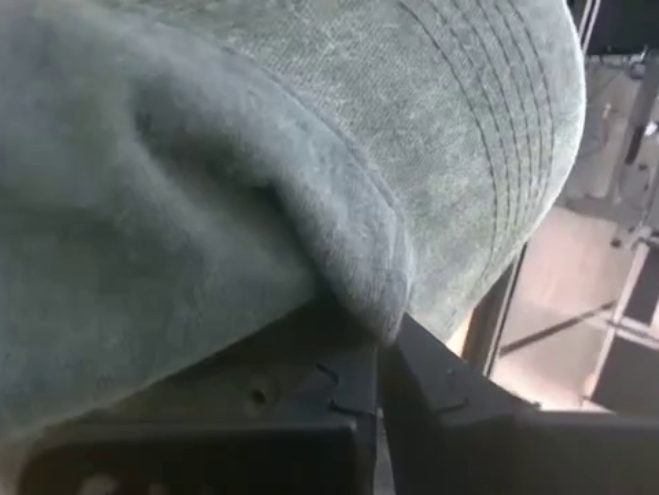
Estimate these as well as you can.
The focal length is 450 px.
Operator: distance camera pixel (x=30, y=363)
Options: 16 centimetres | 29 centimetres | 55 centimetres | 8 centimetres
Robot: 8 centimetres
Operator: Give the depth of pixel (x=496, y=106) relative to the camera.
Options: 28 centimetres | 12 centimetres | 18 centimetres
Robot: 12 centimetres
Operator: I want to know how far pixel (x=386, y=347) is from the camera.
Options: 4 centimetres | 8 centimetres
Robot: 8 centimetres
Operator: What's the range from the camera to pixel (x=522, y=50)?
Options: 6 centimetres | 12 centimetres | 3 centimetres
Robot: 12 centimetres
